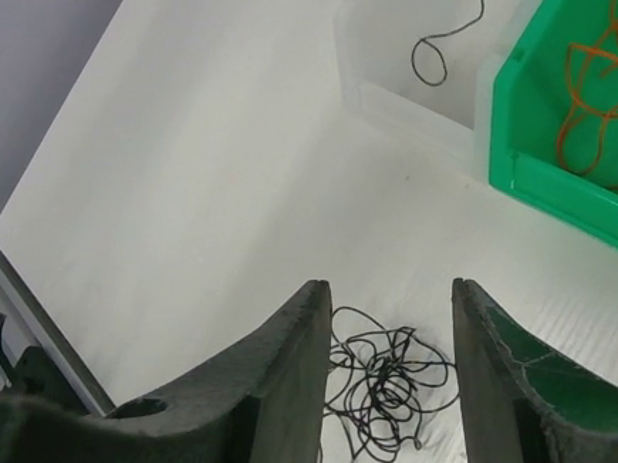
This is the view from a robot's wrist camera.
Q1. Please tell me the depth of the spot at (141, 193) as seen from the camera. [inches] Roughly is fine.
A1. 22 in from the camera.

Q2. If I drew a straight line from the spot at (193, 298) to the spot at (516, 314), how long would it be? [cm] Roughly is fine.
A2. My estimate is 26 cm.

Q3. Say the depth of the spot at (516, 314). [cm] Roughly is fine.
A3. Roughly 33 cm from the viewpoint.

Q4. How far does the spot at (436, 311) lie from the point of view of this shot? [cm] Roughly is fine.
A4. Approximately 36 cm.

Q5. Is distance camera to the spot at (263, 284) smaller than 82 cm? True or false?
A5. true

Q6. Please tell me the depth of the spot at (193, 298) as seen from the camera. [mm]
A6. Its depth is about 487 mm.

